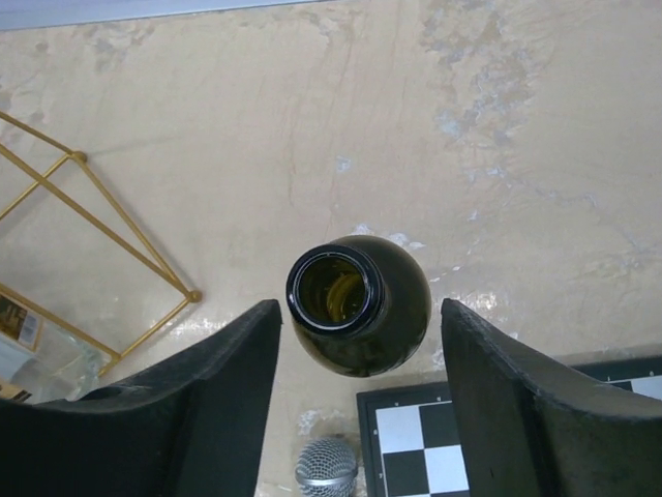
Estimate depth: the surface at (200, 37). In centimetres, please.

Around 48.4 centimetres.

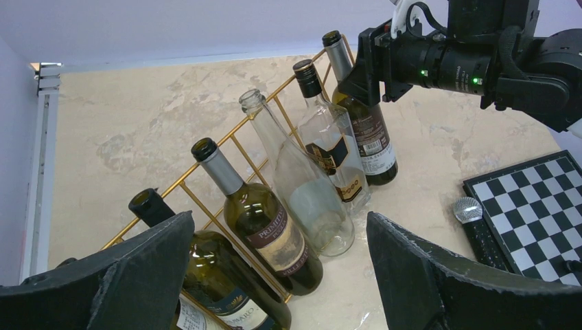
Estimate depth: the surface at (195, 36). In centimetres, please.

Around 64.0 centimetres.

